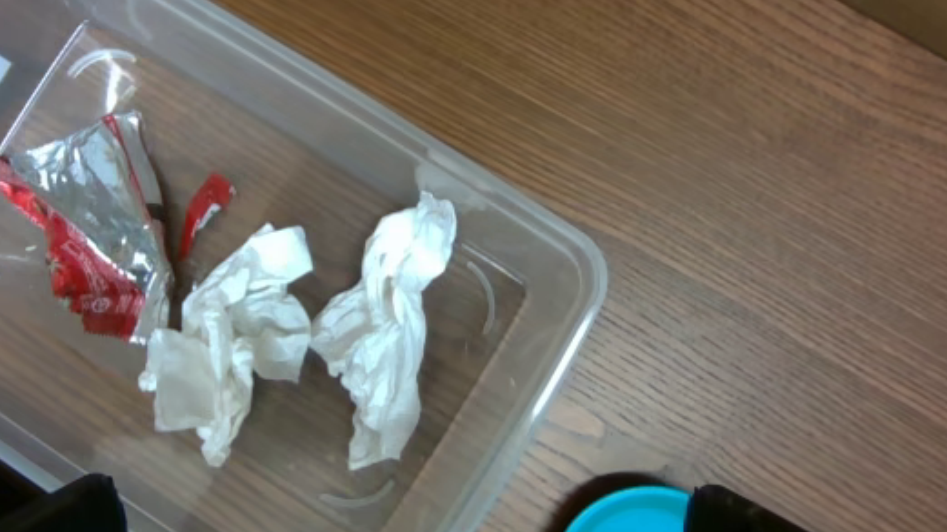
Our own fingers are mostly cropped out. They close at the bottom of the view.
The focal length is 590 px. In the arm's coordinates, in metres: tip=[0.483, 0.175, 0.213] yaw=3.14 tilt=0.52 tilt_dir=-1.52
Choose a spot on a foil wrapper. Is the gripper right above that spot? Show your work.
Foil wrapper: pixel (79, 182)
Spot straight below the gripper: (417, 396)
Offset right in the picture ≈ -0.180 m
Offset up in the picture ≈ 0.109 m
Picture right, in the arm's axes = (cos(yaw), sin(yaw)) = (cos(3.14), sin(3.14)) = (-1.000, 0.002)
Picture up, in the arm's axes = (-sin(yaw), cos(yaw)) = (-0.002, -1.000)
Move = offset right × picture right + offset up × picture up = -0.180 × (-1.000, 0.002) + 0.109 × (-0.002, -1.000) = (0.180, -0.109) m
New position = tip + move = (0.483, 0.175) + (0.180, -0.109) = (0.663, 0.066) m
Length of the move = √(0.180² + (-0.109)²) = 0.210 m
Lined up (within 0.02 m)? 0.210 ≥ 0.02, so no
